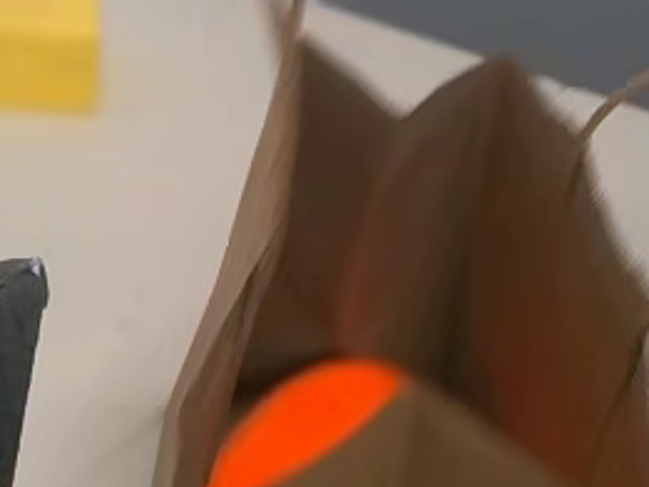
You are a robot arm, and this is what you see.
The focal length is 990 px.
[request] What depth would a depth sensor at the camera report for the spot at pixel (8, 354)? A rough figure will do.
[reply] About 90 millimeters
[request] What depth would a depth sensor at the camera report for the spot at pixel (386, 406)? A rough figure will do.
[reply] About 170 millimeters
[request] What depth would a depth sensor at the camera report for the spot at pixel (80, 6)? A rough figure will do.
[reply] About 579 millimeters
